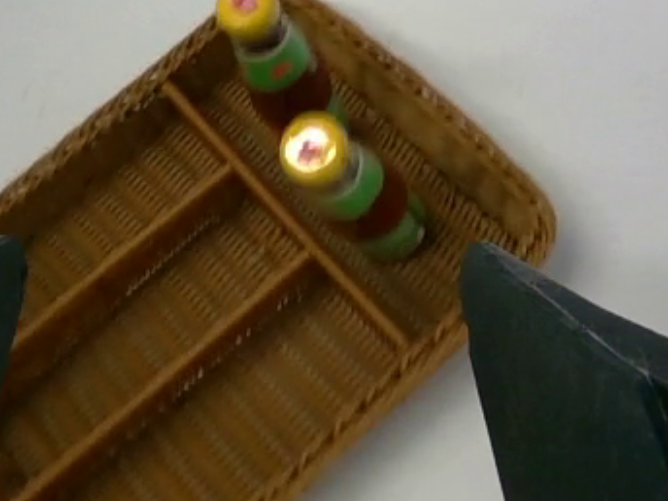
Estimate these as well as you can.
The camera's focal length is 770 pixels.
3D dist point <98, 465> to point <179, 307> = 11.6 cm.
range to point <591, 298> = 51.5 cm.
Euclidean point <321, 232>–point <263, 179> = 6.1 cm.
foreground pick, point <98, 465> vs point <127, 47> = Point <98, 465>.
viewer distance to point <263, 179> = 56.5 cm.
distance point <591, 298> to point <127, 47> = 41.1 cm.
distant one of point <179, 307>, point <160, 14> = Point <160, 14>.
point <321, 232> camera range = 54.8 cm.
